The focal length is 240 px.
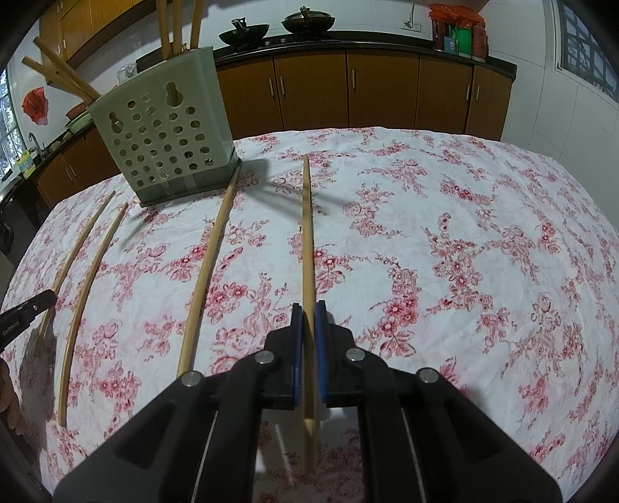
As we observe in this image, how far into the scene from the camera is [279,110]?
3.824 feet

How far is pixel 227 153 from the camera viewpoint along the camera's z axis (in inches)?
8.38

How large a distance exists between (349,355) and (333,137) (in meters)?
0.28

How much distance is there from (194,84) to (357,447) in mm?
268

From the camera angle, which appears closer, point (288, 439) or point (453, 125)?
point (288, 439)

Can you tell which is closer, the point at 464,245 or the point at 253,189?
the point at 464,245

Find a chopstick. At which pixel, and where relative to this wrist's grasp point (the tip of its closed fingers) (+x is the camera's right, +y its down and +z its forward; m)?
[307, 231], offset (-0.002, -0.051, 0.045)

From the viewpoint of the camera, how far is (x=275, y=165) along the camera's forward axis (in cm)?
24.9

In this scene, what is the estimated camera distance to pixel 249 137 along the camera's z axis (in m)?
0.31

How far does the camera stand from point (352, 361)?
75 millimetres

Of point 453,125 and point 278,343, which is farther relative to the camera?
point 453,125

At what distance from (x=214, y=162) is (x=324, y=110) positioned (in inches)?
47.68

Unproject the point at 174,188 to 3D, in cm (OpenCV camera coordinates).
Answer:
(-14.6, -7.0, 22.4)

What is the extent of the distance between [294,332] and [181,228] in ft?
0.52

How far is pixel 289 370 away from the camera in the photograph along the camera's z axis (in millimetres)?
74

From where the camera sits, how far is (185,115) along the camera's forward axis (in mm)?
165

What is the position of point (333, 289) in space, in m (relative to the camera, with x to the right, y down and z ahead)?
(0.016, 0.023, 0.143)

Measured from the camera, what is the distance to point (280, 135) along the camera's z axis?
0.30 meters
